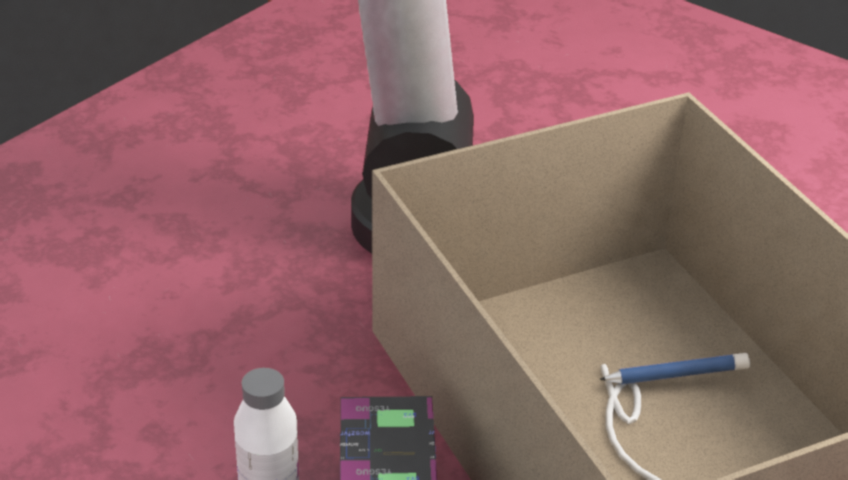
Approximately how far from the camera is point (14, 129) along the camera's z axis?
266.8 centimetres

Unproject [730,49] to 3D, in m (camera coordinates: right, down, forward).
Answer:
(0.348, -0.216, 1.705)

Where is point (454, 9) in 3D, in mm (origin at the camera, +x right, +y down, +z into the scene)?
(36, -271, 1765)

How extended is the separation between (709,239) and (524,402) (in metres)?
0.365

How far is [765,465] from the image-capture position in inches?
37.51

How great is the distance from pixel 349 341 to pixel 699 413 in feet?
0.991

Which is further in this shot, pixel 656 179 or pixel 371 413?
pixel 656 179

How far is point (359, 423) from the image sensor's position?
1.110m

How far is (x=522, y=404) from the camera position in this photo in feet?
3.399

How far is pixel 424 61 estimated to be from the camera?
127.8 centimetres

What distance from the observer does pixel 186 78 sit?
64.18 inches

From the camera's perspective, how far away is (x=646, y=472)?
1167 mm

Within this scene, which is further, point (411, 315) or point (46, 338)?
point (46, 338)

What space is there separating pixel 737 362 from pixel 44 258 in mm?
628

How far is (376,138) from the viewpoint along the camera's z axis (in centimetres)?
132.1

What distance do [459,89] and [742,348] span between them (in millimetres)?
346

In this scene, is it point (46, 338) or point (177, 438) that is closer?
point (177, 438)

